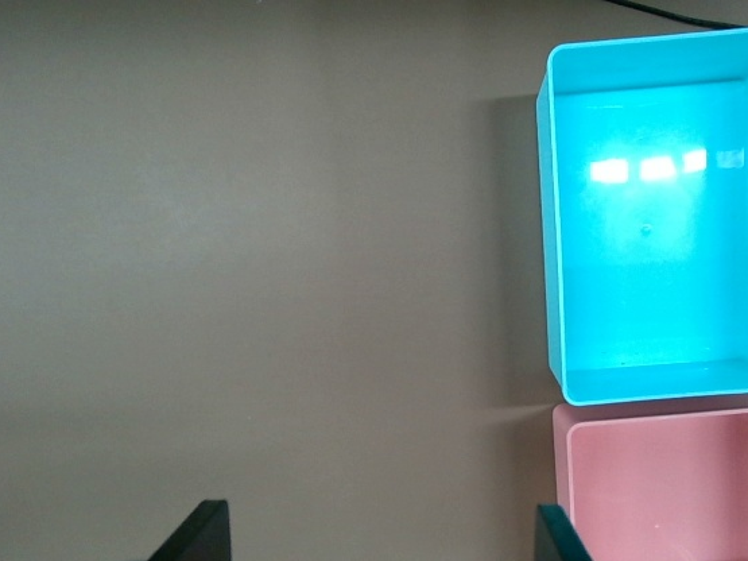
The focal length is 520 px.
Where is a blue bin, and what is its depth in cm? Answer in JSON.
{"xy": [682, 144], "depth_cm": 55.3}
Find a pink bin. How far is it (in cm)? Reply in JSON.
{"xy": [704, 502], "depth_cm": 59.5}
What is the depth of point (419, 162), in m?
0.56
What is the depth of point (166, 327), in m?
0.58
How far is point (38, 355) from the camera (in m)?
0.59
